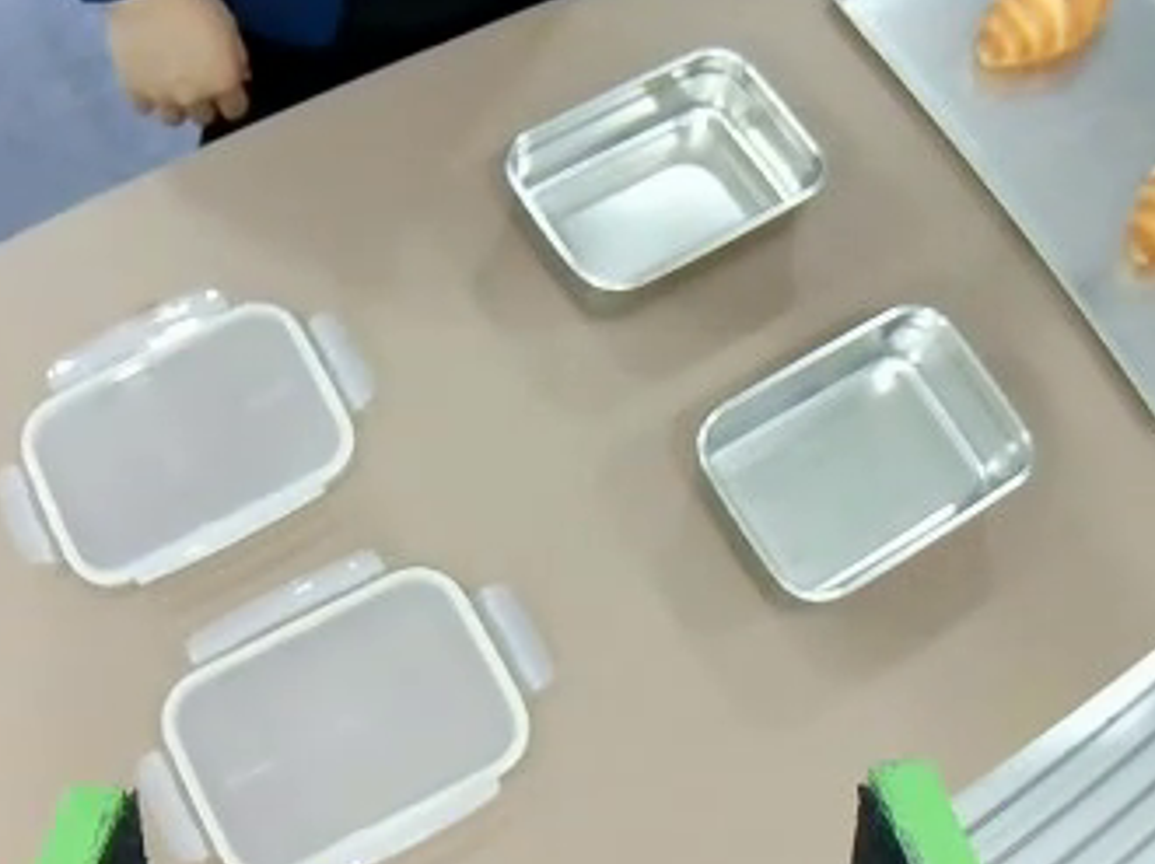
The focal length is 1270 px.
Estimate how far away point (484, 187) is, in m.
0.818
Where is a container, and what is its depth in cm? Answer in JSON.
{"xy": [344, 718], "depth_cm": 69.4}
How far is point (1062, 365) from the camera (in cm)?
78.9
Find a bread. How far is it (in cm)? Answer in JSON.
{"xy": [1044, 19], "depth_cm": 84.1}
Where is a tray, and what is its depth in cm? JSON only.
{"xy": [1058, 141], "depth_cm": 85.3}
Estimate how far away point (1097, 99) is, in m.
0.870
